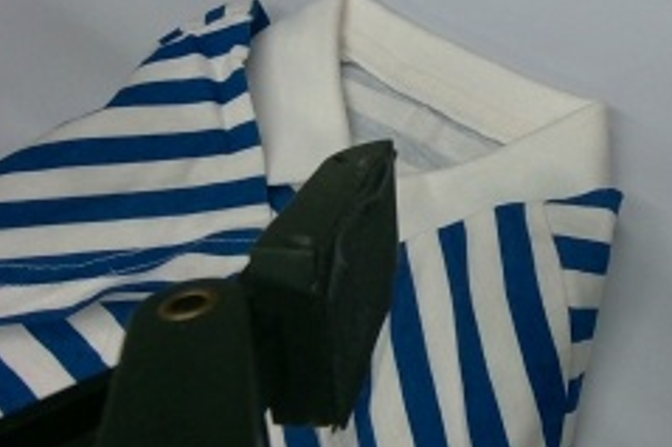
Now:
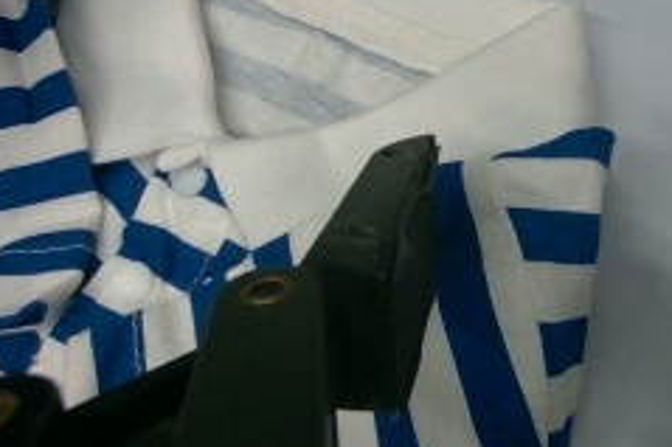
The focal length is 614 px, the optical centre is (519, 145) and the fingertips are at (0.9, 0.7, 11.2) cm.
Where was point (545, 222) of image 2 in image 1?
[576, 246]
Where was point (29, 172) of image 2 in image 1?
[225, 187]
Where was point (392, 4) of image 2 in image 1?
[476, 91]
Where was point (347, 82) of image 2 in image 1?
[441, 143]
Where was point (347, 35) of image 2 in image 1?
[443, 110]
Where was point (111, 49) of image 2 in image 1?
[280, 105]
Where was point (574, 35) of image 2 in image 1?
[601, 124]
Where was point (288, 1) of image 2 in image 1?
[403, 83]
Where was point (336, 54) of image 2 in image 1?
[435, 123]
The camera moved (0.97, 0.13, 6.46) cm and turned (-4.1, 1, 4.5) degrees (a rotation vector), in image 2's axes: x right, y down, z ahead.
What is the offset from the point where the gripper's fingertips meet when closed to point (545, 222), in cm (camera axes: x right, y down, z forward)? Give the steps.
In image 1: (576, 246)
Lens distortion: small
Without the rotation = (576, 246) rotated by (4.1, -1, -4.5) degrees = (571, 197)
Shift in x = 571 - 545 = 26 px
Pixels from centre = 571 - 519 = 52 px
Depth = (focal length · move right - pixels from centre · move ahead) / shift = (614 · 0.97 - 52 · 6.46) / 26 = (595.58 - 335.92) / 26 = 259.66 / 26 = 10.0 cm
Right of the camera = (x - centre x) · depth / focal length = (545 - 519) · 10.0 / 614 = 0.4 cm
Down from the camera = (y - centre y) · depth / focal length = (222 - 145) · 10.0 / 614 = 1.3 cm
From the fingertips = (right, down, depth) - fingertips = (0.4, 1.3, 10.0) - (0.9, 0.7, 11.2) = (-0.5, 0.6, -1.2) cm
Between the fingers? yes
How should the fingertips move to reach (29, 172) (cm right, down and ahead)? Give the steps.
In image 1: (225, 187)
Lens distortion: small
Without the rotation = (225, 187) rotated by (4.1, -1, -4.5) degrees = (215, 167)
Shift in x = 215 - 29 = 186 px
Pixels from centre = 215 - 519 = -304 px
Depth = (focal length · move right - pixels from centre · move ahead) / shift = (614 · 0.97 - (-304) · 6.46) / 186 = (595.58 - (-1963.84)) / 186 = 2559.42 / 186 = 13.8 cm
Right of the camera = (x - centre x) · depth / focal length = (29 - 519) · 13.8 / 614 = -11.0 cm
Down from the camera = (y - centre y) · depth / focal length = (172 - 145) · 13.8 / 614 = 0.6 cm
From the fingertips = (right, down, depth) - fingertips = (-11.0, 0.6, 13.8) - (0.9, 0.7, 11.2) = (-11.9, -0.1, 2.6) cm
Between the fingers? no
